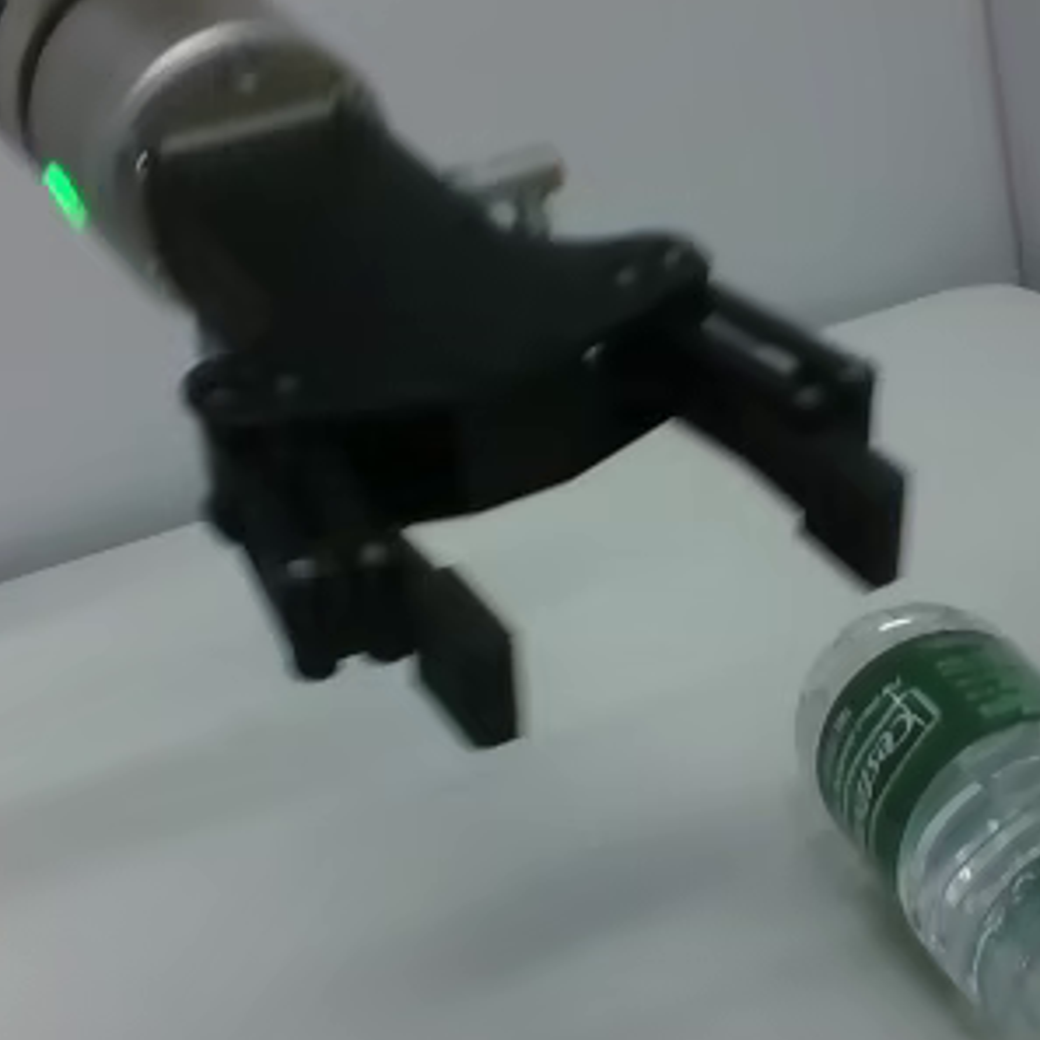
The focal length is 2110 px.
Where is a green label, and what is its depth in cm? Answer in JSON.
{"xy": [940, 691], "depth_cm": 46.1}
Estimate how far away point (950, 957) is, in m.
0.428
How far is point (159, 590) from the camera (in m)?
0.804
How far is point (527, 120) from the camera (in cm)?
88.4
